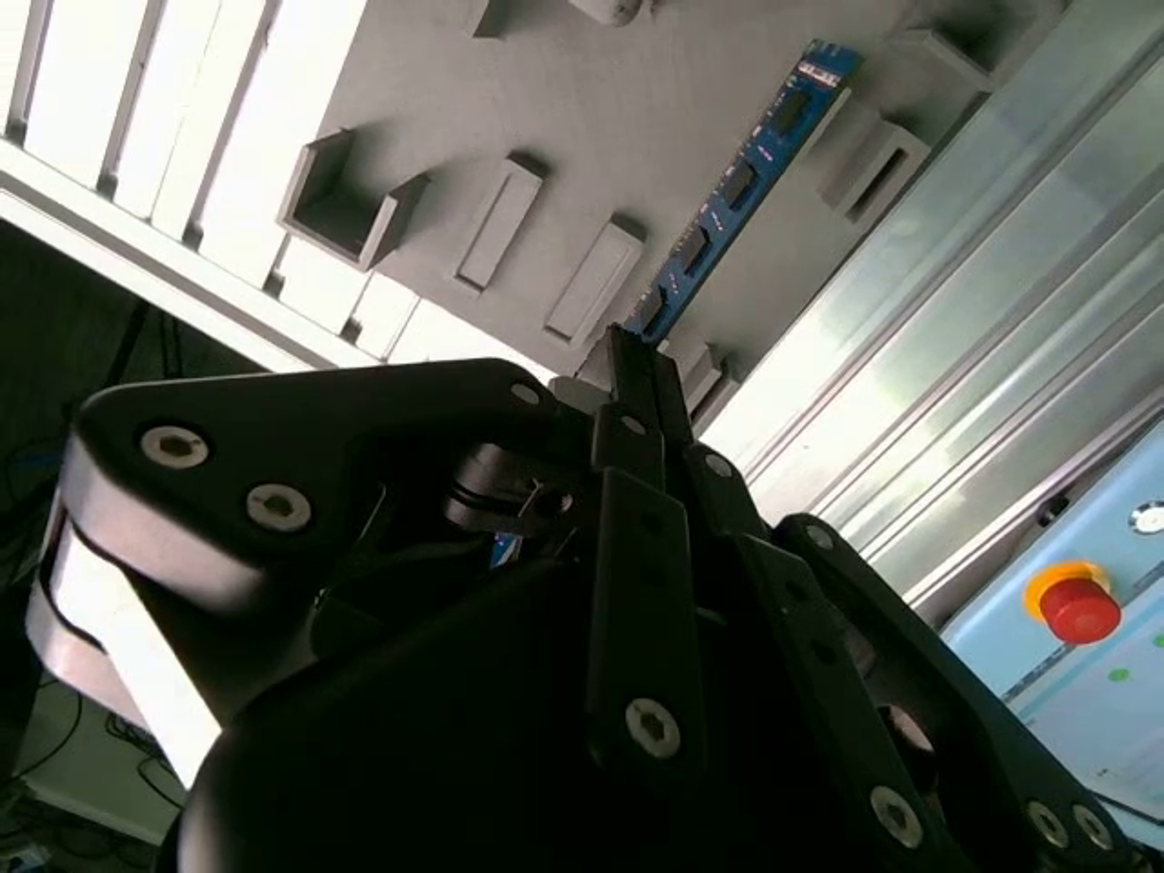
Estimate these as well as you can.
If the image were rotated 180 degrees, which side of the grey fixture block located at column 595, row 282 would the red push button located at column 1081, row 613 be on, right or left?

Left

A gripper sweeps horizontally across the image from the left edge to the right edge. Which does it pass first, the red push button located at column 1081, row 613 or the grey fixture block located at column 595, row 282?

The grey fixture block

